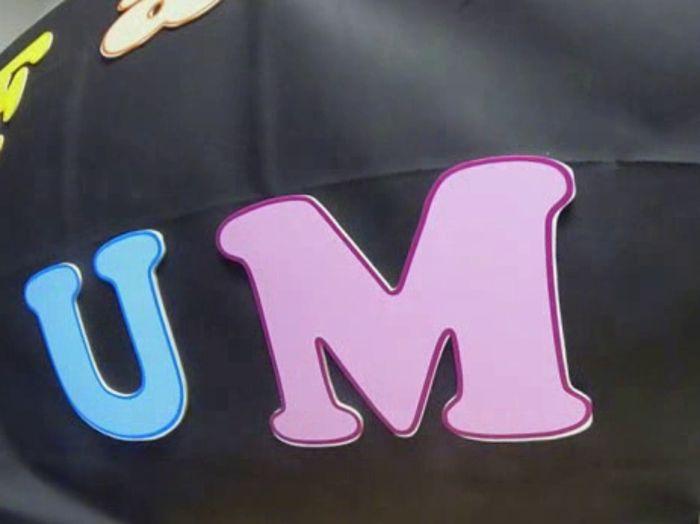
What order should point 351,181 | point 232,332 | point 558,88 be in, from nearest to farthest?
point 558,88 < point 351,181 < point 232,332

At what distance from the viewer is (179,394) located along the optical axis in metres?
0.58

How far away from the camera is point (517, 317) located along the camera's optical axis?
1.373 feet

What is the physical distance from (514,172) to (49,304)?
63.1 cm

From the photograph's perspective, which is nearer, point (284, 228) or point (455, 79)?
point (455, 79)

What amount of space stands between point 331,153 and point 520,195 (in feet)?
0.62

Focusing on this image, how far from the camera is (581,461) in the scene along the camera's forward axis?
42.8 cm

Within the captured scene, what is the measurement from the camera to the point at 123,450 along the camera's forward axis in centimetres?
62.9

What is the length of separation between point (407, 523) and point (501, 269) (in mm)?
383

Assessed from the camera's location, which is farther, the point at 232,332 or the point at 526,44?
the point at 232,332

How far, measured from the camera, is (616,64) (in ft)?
1.21

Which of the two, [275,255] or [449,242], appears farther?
[275,255]

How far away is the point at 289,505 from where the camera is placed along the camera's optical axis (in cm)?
57.2

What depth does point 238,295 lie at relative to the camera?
533 mm

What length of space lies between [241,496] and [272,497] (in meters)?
0.05

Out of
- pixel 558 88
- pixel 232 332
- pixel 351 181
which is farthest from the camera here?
pixel 232 332

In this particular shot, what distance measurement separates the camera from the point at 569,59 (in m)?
0.39

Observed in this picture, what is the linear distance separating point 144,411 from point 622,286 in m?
0.61

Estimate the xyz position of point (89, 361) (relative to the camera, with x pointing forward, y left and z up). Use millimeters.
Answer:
(607, 376, -132)

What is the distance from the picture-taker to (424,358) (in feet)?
1.49

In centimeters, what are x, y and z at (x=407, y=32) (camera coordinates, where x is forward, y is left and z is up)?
(45.0, -4.5, 27.8)

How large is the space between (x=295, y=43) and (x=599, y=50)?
0.31 meters

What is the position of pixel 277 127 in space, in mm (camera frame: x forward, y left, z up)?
(505, 81, 169)
